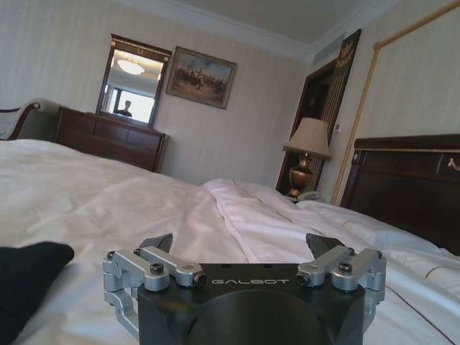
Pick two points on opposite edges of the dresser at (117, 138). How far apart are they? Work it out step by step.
True size ≈ 113.5 cm
Opposite edges: (59, 122), (162, 151)
Apparent size = √((162 − 59)² + (151 − 122)²) = 107 px
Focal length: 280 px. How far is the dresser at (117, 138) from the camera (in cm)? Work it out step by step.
Distance = focal length × true size / apparent size = 280 × 113.5 / 107 = 297.0 cm
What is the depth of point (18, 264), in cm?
34.5
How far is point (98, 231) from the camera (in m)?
0.584
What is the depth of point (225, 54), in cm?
361.3
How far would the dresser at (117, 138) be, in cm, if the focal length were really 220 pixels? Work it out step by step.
Distance = focal length × true size / apparent size = 220 × 113.5 / 107 = 233.4 cm
